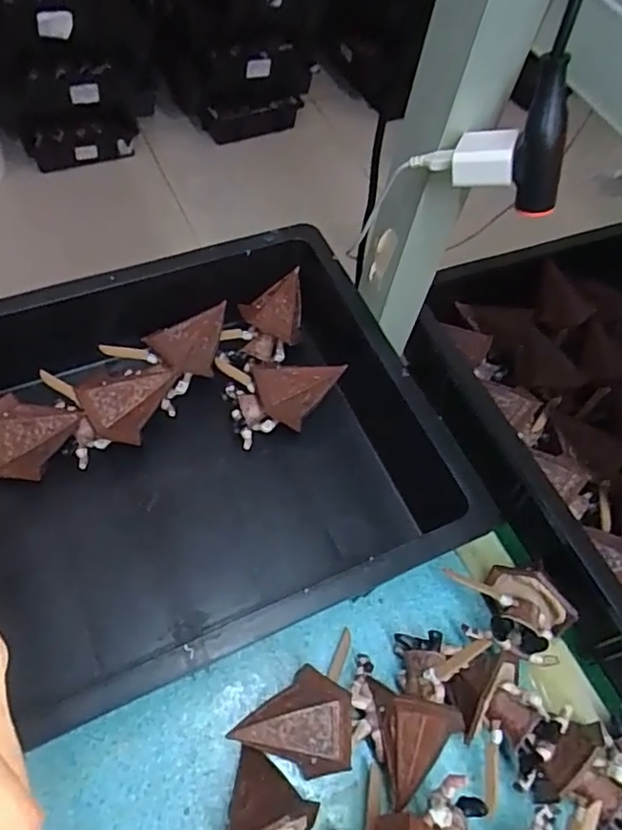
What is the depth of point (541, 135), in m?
0.300
